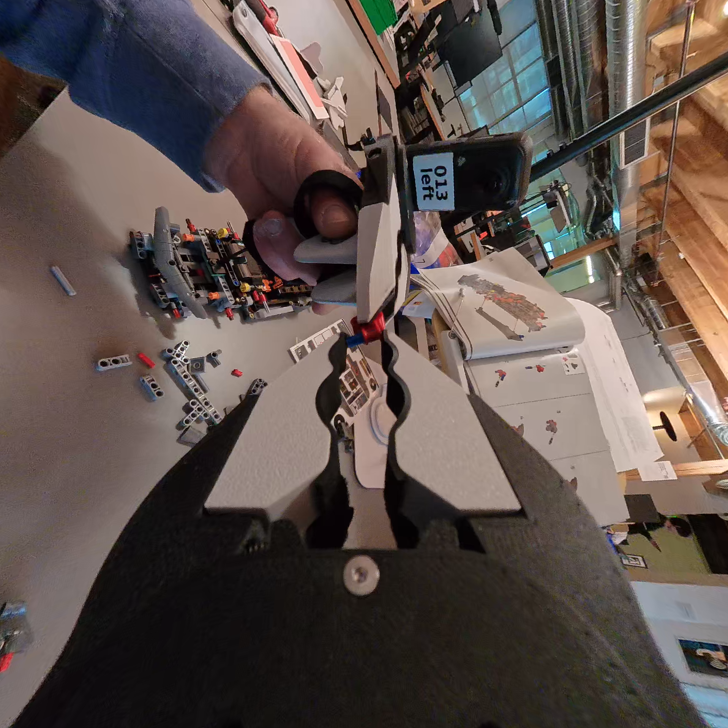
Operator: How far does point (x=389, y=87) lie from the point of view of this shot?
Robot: roughly 150.7 cm
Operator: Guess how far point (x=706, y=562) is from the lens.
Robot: roughly 498.6 cm
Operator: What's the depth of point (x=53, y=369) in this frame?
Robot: roughly 22.4 cm
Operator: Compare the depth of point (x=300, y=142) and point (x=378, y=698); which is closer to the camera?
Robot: point (x=378, y=698)
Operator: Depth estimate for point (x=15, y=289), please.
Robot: roughly 21.9 cm
